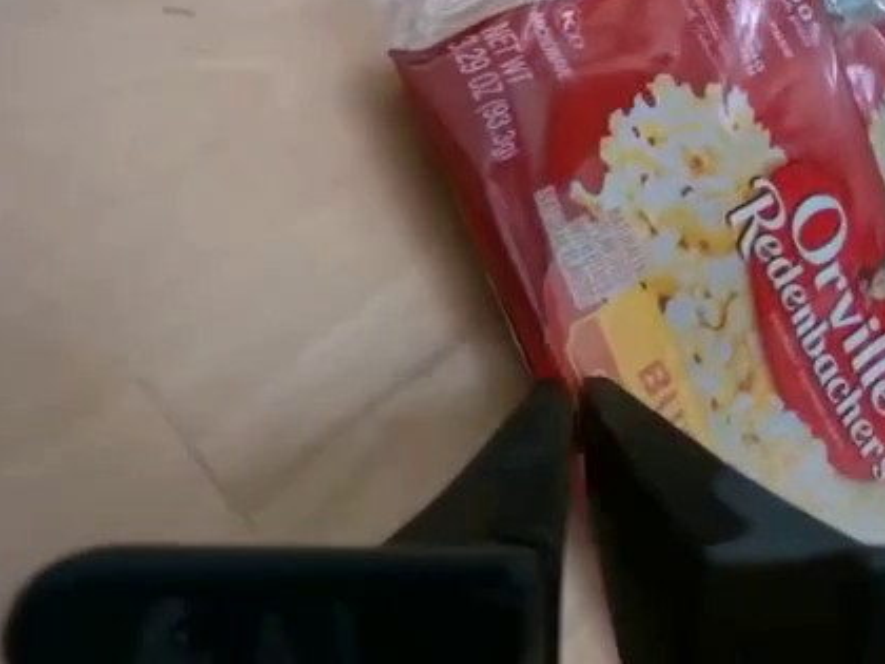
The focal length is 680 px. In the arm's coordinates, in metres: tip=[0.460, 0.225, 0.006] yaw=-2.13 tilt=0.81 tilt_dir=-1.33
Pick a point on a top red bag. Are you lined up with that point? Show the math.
Top red bag: at (553, 336)
Going straight down, the gripper lands at: (556, 403)
Error right in the image ≈ -0.008 m
Error up in the image ≈ 0.009 m
Image right, in the arm's axes = (cos(yaw), sin(yaw)) = (cos(-2.13), sin(-2.13)) = (-0.531, -0.848)
Image up, in the arm's axes = (-sin(yaw), cos(yaw)) = (0.848, -0.531)
Move = error right * image right + error up * image up = -0.008 * (-0.531, -0.848) + 0.009 * (0.848, -0.531) = (0.012, 0.002) m
Goal = tip + move = (0.460, 0.225) + (0.012, 0.002) = (0.472, 0.227) m
Distance to move = sqrt(0.012^2 + 0.002^2) = 0.012 m
Lined up (within 0.02 m)? 0.012 < 0.02, so yes
